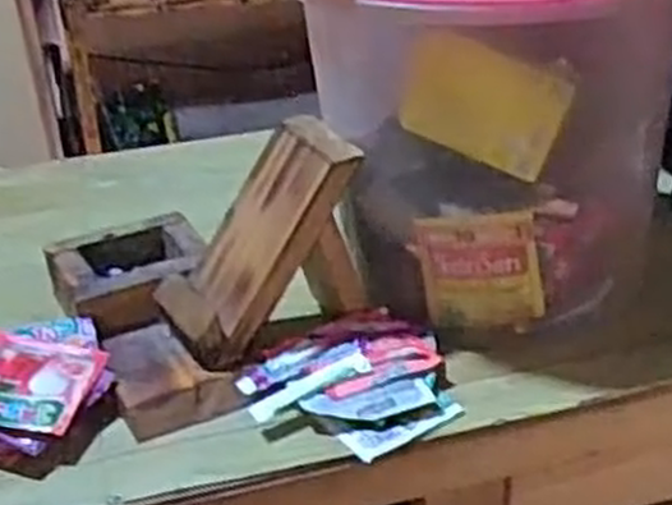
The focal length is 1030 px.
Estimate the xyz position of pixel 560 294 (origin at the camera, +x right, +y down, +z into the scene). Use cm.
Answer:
(14.2, 2.7, 64.4)

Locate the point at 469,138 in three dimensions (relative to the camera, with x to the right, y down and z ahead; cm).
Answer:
(7.8, -6.6, 59.3)

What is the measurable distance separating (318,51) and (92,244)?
225 mm

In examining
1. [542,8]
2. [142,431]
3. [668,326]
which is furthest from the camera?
[668,326]

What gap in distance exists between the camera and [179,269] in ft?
2.274

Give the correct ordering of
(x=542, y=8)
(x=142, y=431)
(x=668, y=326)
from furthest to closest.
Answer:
1. (x=668, y=326)
2. (x=142, y=431)
3. (x=542, y=8)

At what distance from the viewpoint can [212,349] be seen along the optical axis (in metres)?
0.624

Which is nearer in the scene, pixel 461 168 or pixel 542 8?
pixel 542 8

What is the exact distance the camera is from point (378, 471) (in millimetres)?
575

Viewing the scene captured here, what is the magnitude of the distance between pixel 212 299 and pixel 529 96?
0.226 meters

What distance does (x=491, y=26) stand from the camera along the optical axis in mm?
549

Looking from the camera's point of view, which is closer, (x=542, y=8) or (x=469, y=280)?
(x=542, y=8)

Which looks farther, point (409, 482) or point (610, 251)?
point (610, 251)

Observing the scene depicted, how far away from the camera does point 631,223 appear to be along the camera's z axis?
654 millimetres

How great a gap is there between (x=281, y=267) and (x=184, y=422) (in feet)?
0.346

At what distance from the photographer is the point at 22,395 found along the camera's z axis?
604mm

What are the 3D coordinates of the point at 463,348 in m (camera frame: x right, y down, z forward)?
(0.081, 0.061, 0.649)

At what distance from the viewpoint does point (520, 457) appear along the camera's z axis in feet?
1.965

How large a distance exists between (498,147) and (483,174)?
25 millimetres

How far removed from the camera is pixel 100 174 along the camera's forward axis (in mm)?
911

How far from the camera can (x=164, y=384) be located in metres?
0.616

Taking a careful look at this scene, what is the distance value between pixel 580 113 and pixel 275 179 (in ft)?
0.631

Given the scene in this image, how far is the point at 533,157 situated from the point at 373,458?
0.194 metres
